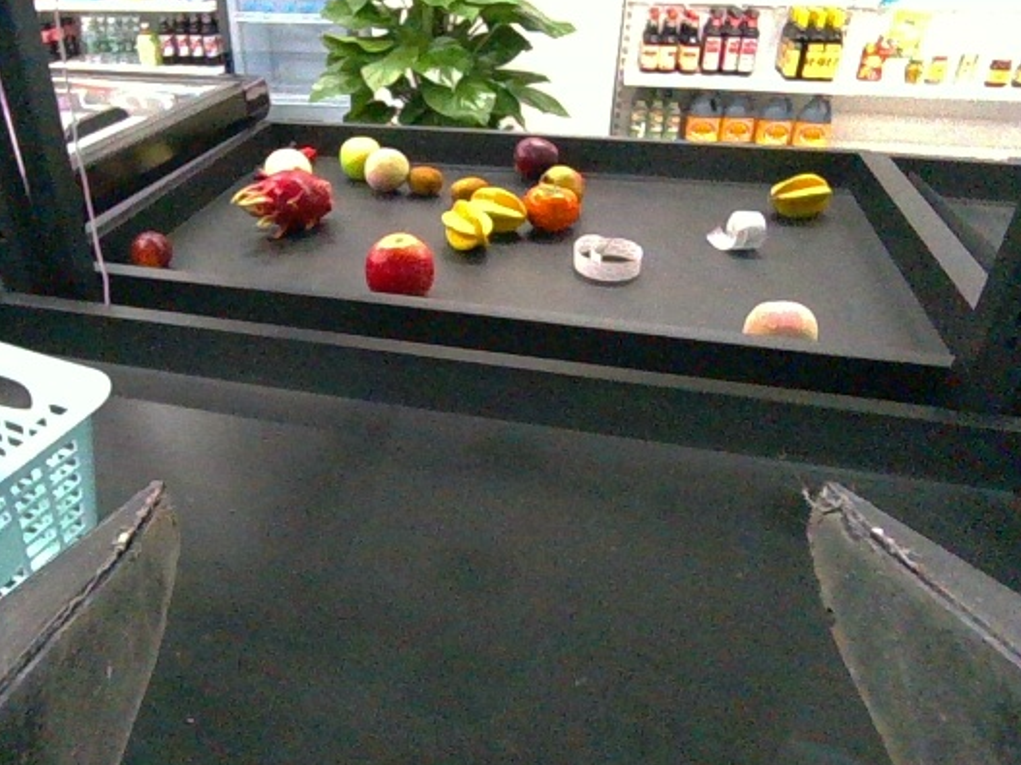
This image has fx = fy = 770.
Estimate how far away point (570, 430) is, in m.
0.792
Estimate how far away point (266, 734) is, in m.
0.515
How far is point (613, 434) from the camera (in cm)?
78.7
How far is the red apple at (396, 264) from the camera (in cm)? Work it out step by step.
Physical size ≈ 8.7 cm
Edges: (367, 264), (433, 264)
Size in the image = 433 - 367 = 66 px
Depth = focal length × physical size / size in the image = 770 × 8.7 / 66 = 101.5 cm
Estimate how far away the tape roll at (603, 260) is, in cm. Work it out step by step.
Physical size ≈ 9.5 cm
Edges: (574, 258), (642, 258)
Size in the image = 642 - 574 = 68 px
Depth = focal length × physical size / size in the image = 770 × 9.5 / 68 = 107.6 cm
